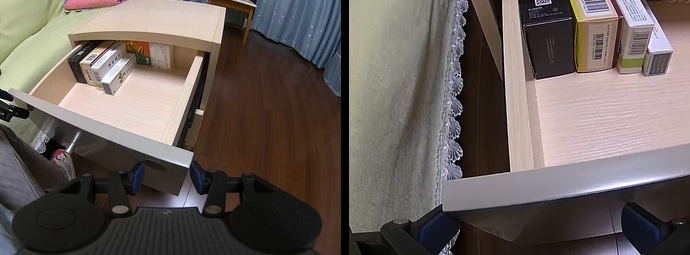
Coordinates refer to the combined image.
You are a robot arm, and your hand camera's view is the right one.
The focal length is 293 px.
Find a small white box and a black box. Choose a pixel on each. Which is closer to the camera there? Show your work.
Small white box: pixel (657, 48), depth ≈ 25.6 cm
Black box: pixel (546, 21), depth ≈ 23.0 cm
Compare the depths: 23.0 < 25.6
Answer: black box
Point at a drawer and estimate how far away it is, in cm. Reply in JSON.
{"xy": [619, 171], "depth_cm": 11.3}
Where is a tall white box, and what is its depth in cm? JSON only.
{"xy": [633, 30], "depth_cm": 23.6}
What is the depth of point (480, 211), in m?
0.12
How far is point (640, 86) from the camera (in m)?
0.28
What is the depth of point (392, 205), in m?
0.29
